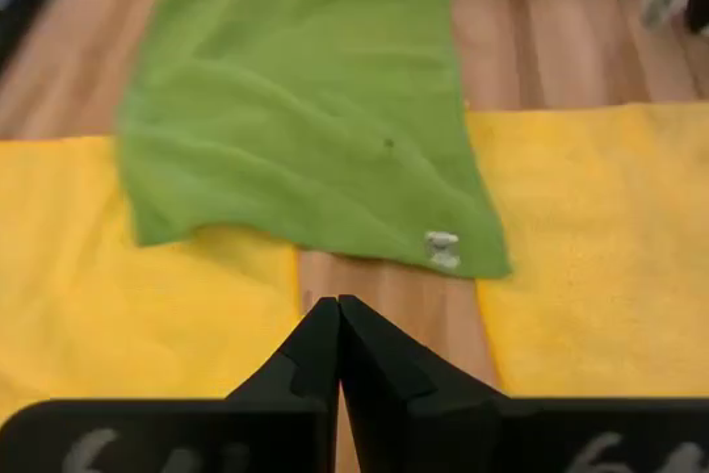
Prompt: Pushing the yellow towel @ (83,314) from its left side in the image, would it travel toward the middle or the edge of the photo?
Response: the middle

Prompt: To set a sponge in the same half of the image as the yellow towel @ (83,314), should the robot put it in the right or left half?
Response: left

